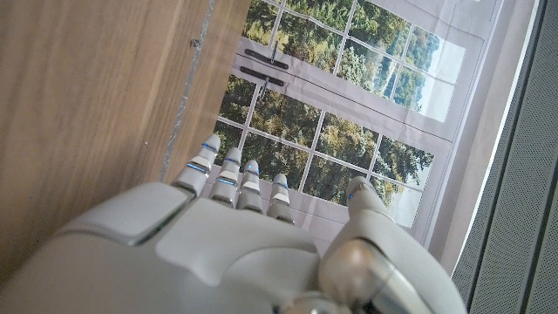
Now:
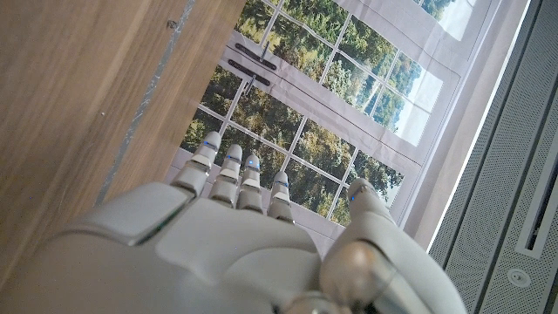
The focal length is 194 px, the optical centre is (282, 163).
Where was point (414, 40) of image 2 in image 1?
[428, 10]
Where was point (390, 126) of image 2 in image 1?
[412, 106]
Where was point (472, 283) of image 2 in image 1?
[520, 258]
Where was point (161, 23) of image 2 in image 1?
[185, 43]
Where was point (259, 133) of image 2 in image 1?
[279, 135]
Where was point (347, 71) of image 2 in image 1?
[360, 57]
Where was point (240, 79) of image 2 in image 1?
[254, 85]
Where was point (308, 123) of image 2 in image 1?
[327, 117]
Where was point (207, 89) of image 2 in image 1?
[224, 100]
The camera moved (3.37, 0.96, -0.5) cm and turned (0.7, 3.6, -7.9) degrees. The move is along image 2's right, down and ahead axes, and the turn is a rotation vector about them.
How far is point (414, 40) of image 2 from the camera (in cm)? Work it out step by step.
Match in image 1: (428, 10)
Lens distortion: small, but non-square pixels can throw off triangulation
Depth ≈ 64.1 cm
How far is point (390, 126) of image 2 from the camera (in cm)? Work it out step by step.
Match in image 1: (412, 106)
Lens distortion: small
Without the rotation = (412, 106) rotated by (-0.7, -3.6, 7.9) degrees = (401, 128)
Parallax in x = 401 − 390 = 11 px
Pixels from centre = 401 − 282 = 119 px
Depth = (focal length × move right − pixels from centre × move ahead) ÷ parallax = (194 × 3.37 − 119 × (-0.5)) ÷ 11 = (653.78 − (-59.5)) ÷ 11 = 713.28 ÷ 11 = 64.8 cm
